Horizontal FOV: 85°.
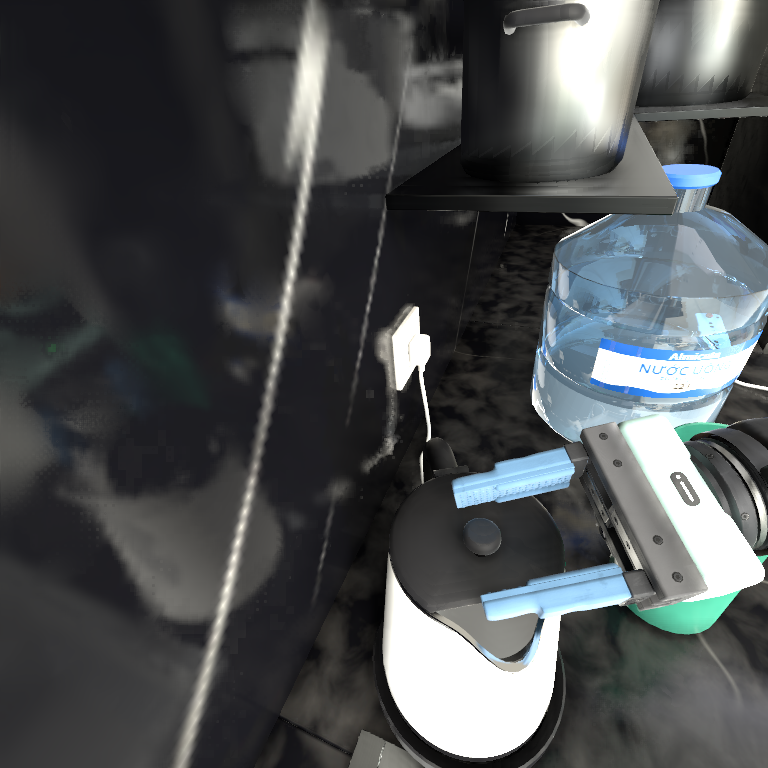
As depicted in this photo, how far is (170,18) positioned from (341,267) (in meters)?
0.199

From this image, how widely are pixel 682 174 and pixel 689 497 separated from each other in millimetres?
422

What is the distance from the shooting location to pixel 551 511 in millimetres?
548

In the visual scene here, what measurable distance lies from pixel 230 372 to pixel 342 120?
8.71 inches

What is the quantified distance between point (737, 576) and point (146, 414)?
295 millimetres

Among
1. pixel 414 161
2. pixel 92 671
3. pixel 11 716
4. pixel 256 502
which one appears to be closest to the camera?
pixel 11 716

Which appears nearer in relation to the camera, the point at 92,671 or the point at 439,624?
the point at 92,671

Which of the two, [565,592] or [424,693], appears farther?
[424,693]

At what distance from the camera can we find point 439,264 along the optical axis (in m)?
0.658

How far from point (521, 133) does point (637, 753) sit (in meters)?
0.553

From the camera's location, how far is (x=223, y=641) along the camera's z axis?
296 mm

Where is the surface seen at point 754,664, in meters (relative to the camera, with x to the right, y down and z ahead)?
(0.352, 0.267, 0.397)

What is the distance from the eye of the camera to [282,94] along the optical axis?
260 mm

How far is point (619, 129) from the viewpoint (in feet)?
1.285

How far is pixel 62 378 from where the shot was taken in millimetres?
168

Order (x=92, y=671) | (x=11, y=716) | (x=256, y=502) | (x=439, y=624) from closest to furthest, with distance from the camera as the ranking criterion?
(x=11, y=716) → (x=92, y=671) → (x=439, y=624) → (x=256, y=502)

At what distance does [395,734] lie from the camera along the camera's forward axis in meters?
0.369

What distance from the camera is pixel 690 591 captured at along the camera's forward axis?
0.199 meters

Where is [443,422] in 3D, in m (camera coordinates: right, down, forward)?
(0.100, 0.065, 0.703)

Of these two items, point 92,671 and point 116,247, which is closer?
point 116,247

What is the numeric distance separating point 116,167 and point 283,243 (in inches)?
4.70

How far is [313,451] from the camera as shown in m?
0.373

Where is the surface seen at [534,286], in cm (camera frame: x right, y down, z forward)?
(39.3, -25.5, 109.0)
